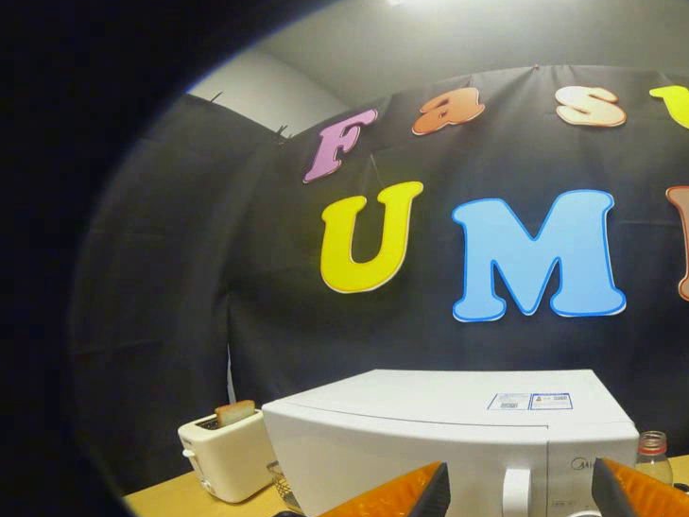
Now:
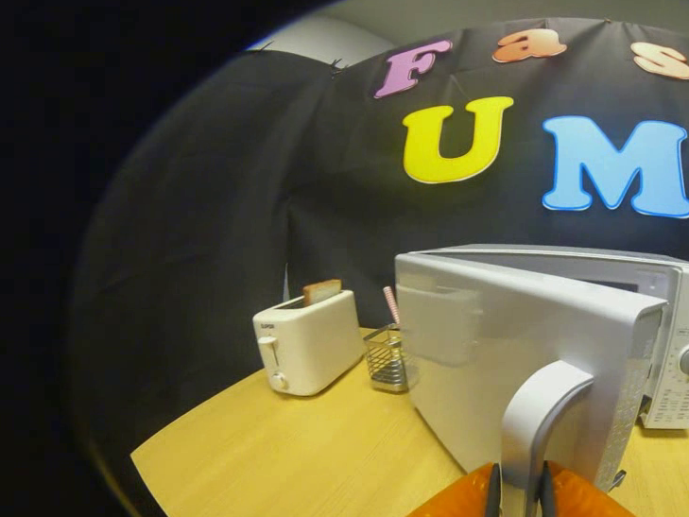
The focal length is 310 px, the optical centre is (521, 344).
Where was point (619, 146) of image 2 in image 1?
[534, 232]
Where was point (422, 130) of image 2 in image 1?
[337, 228]
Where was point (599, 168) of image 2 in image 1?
[512, 265]
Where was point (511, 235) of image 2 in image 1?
[424, 348]
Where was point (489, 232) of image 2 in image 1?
[401, 344]
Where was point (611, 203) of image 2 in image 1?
[528, 308]
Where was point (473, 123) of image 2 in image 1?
[383, 217]
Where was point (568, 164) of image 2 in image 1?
[478, 264]
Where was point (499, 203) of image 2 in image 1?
[414, 313]
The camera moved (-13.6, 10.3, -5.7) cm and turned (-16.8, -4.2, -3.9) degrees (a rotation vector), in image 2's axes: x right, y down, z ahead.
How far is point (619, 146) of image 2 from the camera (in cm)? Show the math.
Match in image 1: (534, 232)
Lens distortion: too large to triangulate
Depth by eye ≈ 54.8 cm
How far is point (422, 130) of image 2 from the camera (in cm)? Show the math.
Match in image 1: (337, 228)
Lens distortion: too large to triangulate
Depth by eye ≈ 62.4 cm
